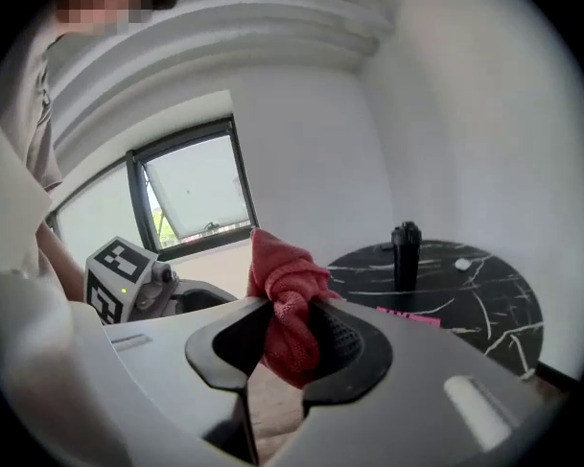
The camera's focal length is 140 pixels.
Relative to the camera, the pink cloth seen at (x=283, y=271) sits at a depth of 9.9cm.
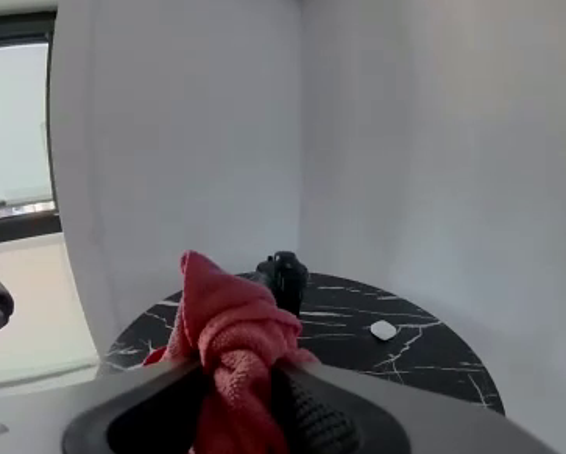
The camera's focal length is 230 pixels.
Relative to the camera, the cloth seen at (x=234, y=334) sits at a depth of 9.1cm.
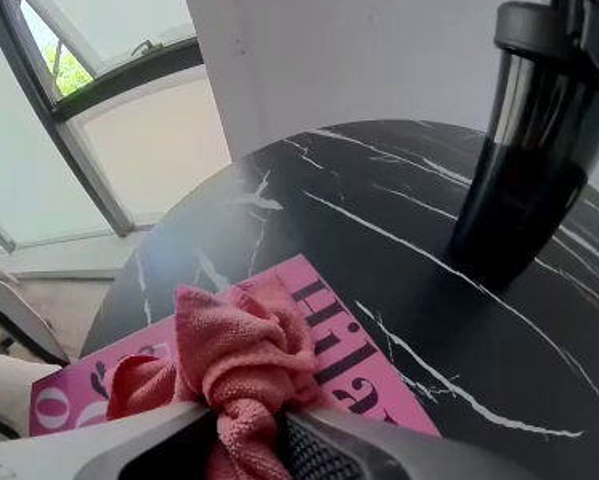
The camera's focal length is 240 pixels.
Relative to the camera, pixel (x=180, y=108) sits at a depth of 92.9cm.
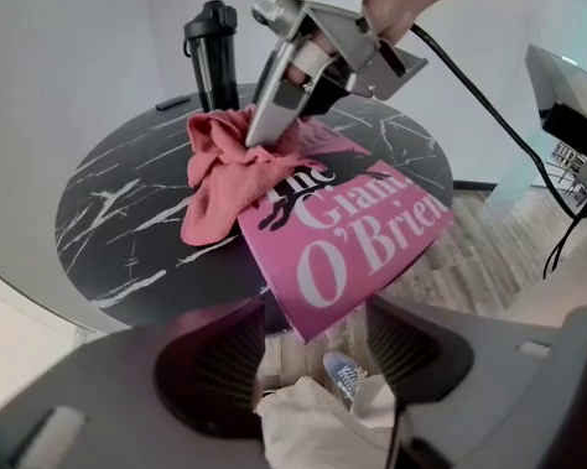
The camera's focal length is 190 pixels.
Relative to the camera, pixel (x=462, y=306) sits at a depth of 78.1cm.
